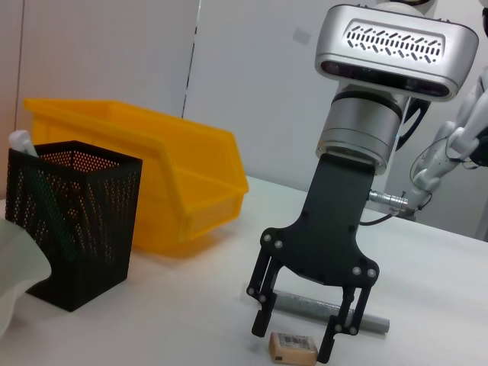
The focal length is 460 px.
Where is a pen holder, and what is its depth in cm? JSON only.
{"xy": [72, 221], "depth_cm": 33.4}
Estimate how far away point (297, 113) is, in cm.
84.0
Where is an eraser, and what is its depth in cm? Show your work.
Pixel: (293, 346)
Opposite edges: (268, 346), (317, 352)
Size in the image = sqrt((317 - 268)**2 + (352 - 346)**2) = 49 px
Actual size ~ 3.6 cm
Distance = focal length * actual size / size in the image = 460 * 3.6 / 49 = 33.8 cm
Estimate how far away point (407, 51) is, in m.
0.262
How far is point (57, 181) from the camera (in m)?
0.331
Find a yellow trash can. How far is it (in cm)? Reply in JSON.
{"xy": [152, 174], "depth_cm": 44.2}
